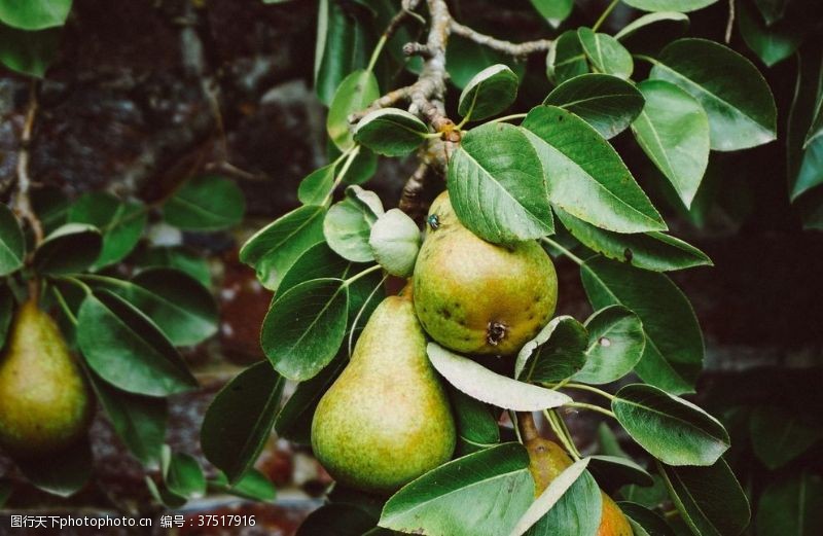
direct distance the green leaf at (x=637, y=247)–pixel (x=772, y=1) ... 215 mm
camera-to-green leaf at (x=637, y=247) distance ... 563 mm
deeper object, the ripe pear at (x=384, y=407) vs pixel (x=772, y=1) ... Pixel (x=772, y=1)
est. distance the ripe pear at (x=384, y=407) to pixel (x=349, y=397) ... 21 mm
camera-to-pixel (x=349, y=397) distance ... 531 mm
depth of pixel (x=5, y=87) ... 835 mm
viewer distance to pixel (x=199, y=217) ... 842 mm
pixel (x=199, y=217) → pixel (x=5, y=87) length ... 172 mm
